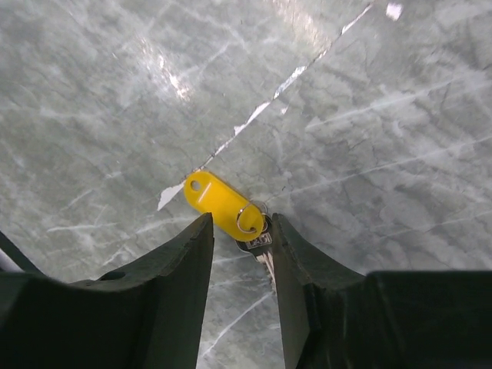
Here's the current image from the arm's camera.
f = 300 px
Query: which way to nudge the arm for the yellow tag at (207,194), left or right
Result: It's left for the yellow tag at (207,194).
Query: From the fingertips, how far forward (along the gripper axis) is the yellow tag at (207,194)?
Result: Around 1.7 cm to go.
